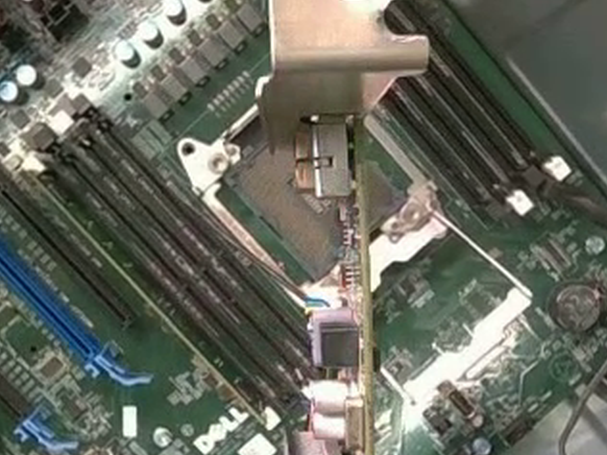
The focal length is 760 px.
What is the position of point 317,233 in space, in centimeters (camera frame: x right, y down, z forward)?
(0.6, 0.3, 32.0)

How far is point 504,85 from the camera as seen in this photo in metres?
0.325

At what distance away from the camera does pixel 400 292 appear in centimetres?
32.6

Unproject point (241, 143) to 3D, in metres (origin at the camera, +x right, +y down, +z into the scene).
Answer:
(-0.026, -0.034, 0.317)

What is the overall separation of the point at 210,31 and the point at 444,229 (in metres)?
0.125

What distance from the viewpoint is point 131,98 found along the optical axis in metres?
0.315

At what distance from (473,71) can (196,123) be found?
11.6 cm

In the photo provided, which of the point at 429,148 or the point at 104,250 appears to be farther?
the point at 429,148

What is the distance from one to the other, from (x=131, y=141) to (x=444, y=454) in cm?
19.0

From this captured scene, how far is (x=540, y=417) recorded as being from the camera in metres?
0.331

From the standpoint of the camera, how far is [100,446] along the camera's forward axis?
0.318 m

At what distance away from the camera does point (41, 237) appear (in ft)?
1.018

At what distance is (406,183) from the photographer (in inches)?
12.67

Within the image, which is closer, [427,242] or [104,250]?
[104,250]

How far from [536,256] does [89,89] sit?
0.660ft

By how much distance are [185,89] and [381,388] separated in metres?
0.150

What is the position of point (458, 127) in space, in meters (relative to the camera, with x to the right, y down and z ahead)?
(0.064, -0.041, 0.323)

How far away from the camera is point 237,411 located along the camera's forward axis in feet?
1.056

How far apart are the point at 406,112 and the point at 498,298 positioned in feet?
0.292

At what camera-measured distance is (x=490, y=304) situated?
32.8 cm
